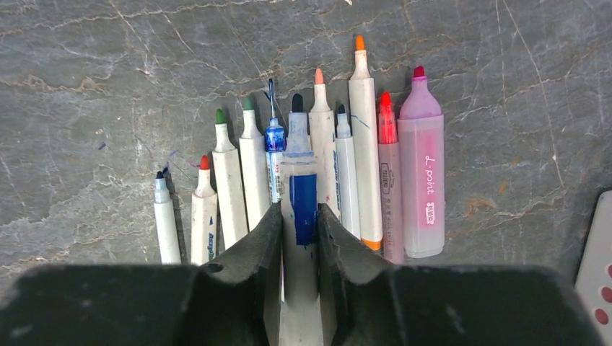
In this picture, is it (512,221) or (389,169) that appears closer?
(389,169)

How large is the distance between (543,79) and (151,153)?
0.701ft

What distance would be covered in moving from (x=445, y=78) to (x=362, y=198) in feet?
0.25

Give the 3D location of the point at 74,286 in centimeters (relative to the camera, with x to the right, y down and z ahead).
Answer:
(-2.5, 1.2, 3.3)

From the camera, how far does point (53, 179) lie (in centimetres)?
15.4

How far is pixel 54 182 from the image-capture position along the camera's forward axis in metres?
0.15

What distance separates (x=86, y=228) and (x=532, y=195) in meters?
0.26

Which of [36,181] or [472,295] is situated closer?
[472,295]

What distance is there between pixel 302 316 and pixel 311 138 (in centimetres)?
8.4

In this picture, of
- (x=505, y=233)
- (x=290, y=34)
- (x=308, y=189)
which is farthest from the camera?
(x=505, y=233)

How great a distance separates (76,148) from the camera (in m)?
0.15

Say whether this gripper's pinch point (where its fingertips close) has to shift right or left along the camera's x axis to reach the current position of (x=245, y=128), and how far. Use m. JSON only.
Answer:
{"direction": "left", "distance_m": 0.028}

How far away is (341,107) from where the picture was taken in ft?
0.52

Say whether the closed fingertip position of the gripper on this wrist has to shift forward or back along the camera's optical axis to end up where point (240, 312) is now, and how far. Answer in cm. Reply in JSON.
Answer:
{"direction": "back", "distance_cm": 9.8}

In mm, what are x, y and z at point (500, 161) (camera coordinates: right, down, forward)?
(114, -7, 180)

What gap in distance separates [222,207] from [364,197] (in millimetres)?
75

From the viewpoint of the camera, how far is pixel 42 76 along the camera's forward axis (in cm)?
14.3

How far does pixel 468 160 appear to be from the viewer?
0.582ft

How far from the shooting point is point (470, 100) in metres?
0.17

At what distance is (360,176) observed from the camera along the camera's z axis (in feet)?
0.54

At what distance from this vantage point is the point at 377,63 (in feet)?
0.52

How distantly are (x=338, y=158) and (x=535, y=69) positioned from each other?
120 millimetres

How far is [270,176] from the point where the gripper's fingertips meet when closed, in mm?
24

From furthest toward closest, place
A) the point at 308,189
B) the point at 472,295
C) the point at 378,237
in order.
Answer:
1. the point at 378,237
2. the point at 308,189
3. the point at 472,295

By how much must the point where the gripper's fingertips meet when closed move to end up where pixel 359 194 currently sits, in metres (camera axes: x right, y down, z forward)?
(0.031, -0.006, 0.017)

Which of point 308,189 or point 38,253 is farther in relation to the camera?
point 38,253

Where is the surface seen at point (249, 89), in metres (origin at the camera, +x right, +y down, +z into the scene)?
(-0.027, -0.042, 0.155)
